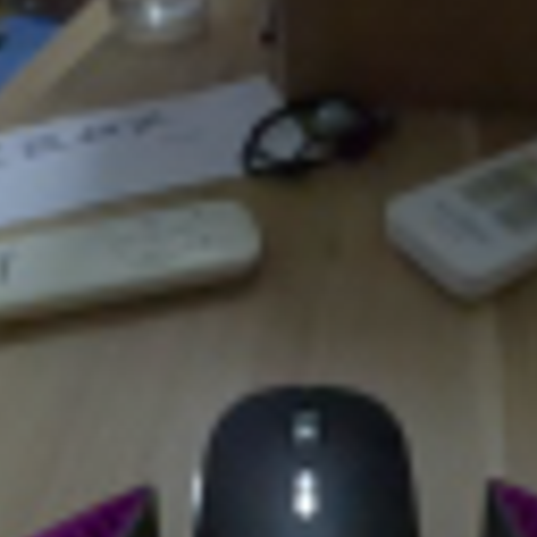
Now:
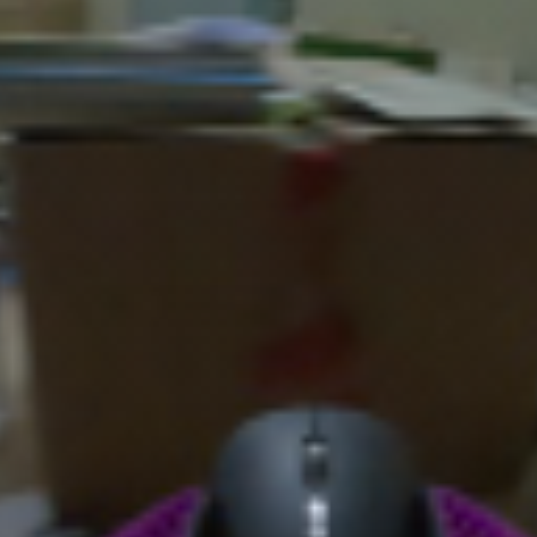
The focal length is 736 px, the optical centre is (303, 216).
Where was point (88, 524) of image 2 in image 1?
[344, 104]
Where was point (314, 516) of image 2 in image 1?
moved
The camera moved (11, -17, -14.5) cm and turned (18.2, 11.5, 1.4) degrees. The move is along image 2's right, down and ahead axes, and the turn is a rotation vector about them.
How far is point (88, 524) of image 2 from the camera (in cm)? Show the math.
In image 1: (344, 104)
Lens distortion: too large to triangulate
Estimated depth: about 50.3 cm
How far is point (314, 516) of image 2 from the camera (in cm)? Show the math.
In image 1: it moved, so can't triangulate
Estimated depth: about 12.6 cm
